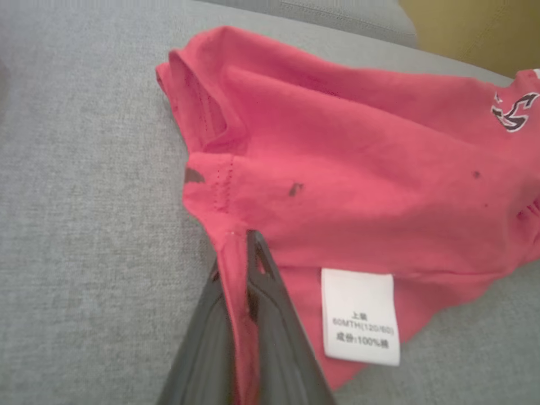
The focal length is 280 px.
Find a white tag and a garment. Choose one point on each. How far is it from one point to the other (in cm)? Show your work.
White tag: at (361, 339), depth ≈ 9.2 cm
Garment: at (409, 176), depth ≈ 10.0 cm
Difference across the image ≈ 6.0 cm
Depth difference = 10.0 - 9.2 = 0.8 cm
Straight-line distance = √(difference across the image² + depth difference²) = √(6.0² + 0.8²) = 6.1 cm
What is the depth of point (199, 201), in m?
0.103
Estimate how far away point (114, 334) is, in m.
0.091
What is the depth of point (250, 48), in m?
0.125
